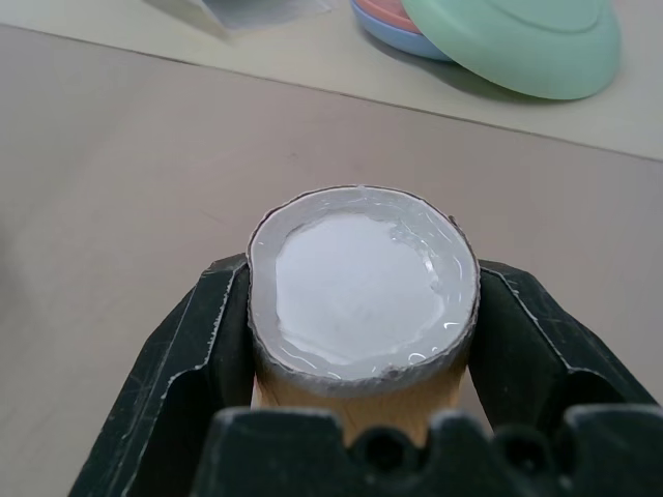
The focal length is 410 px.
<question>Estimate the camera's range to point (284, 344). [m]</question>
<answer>about 0.075 m</answer>
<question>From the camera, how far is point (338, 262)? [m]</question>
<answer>about 0.090 m</answer>
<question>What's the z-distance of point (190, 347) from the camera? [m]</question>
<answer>about 0.061 m</answer>
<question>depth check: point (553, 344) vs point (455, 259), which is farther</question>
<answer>point (455, 259)</answer>
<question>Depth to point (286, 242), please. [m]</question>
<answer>about 0.093 m</answer>
